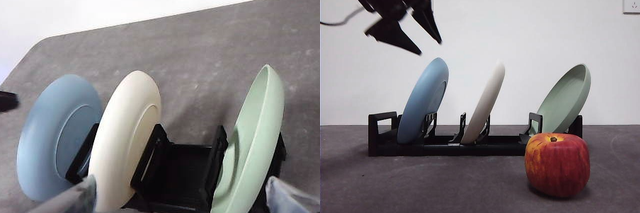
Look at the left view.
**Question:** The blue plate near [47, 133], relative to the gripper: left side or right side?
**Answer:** Left

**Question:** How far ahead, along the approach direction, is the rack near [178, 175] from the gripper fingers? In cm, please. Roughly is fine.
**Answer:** Approx. 32 cm

